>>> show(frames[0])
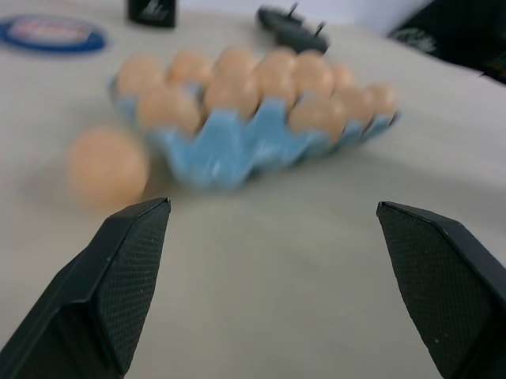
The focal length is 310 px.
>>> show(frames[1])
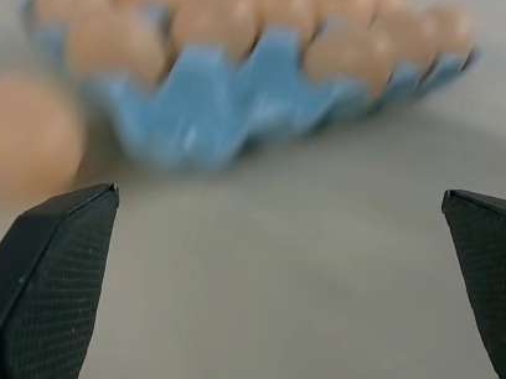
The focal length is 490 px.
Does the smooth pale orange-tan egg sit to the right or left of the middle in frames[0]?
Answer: Left.
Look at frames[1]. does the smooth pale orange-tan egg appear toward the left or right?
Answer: Left.
